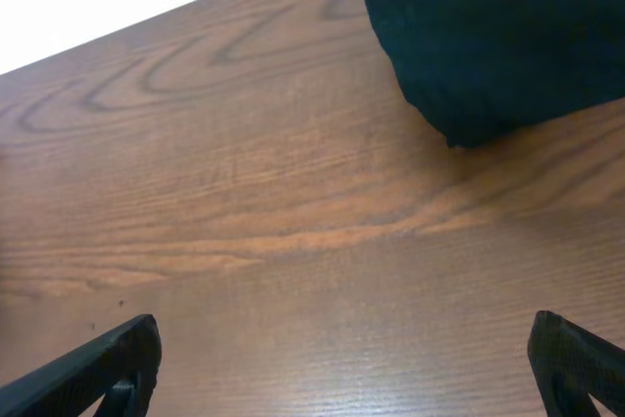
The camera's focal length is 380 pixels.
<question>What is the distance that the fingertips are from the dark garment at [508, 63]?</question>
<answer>11.0 in</answer>
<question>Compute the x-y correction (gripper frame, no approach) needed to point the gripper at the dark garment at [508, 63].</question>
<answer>5.1 in right, 2.1 in up</answer>
